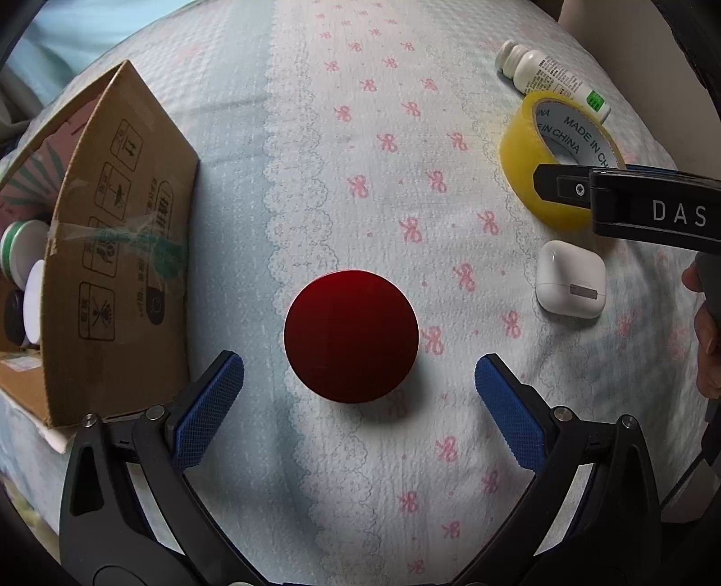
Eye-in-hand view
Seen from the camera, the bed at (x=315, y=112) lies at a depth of 16.8 centimeters.
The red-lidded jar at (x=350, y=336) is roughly 5.2 centimeters across.
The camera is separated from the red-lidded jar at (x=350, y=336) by 10.3 centimeters.
